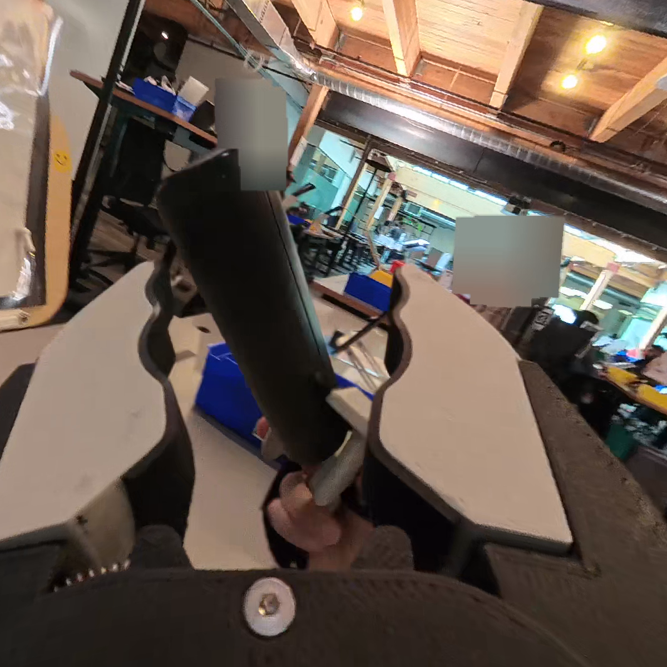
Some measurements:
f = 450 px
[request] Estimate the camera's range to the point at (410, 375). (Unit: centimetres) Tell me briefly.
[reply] The camera is 9.0 cm from the point at (410, 375).
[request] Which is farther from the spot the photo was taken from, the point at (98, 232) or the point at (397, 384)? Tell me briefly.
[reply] The point at (98, 232) is the farther one.
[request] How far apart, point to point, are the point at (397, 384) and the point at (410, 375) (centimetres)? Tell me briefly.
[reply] approx 0.4 cm
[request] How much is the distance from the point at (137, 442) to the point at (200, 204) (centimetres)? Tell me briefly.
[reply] About 9.7 cm.
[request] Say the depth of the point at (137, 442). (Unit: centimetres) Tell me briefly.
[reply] 7.1 cm.
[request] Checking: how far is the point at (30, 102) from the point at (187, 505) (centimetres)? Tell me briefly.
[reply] Around 42.9 cm, point to point.
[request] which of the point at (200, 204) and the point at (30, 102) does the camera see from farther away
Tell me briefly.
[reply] The point at (30, 102) is the more distant one.
